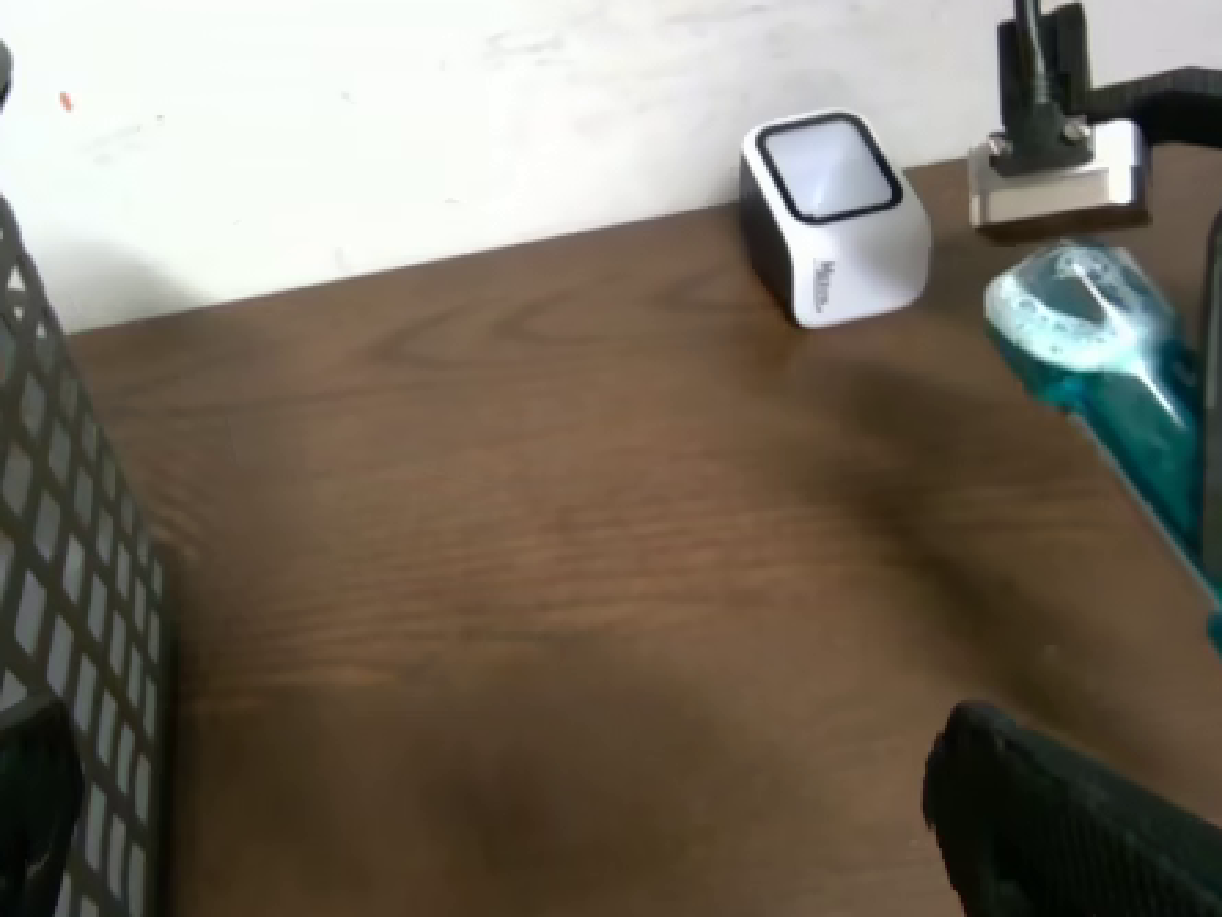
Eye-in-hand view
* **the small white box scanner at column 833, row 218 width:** 103 millimetres
